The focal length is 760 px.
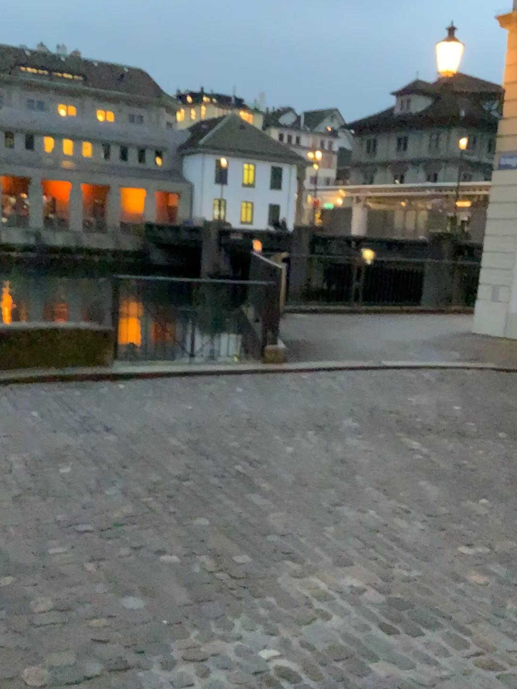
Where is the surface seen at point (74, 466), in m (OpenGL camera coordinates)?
(-1.14, -0.76, -4.70)

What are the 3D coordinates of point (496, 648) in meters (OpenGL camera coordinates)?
(0.82, -1.06, -2.62)

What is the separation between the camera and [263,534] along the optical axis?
145 inches

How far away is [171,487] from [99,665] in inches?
76.2

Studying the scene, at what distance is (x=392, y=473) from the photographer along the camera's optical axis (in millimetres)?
4916

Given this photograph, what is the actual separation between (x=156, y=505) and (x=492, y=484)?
7.07 ft

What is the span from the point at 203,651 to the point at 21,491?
78.8 inches

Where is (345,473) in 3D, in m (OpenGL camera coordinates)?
(0.56, -0.83, -4.86)

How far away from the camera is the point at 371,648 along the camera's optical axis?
258 centimetres

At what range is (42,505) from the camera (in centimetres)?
394

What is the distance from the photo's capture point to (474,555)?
3.49m

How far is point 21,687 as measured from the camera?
2265mm

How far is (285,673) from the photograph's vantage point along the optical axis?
2.40 m

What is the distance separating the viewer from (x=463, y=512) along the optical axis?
414cm

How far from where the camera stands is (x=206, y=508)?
4007 mm
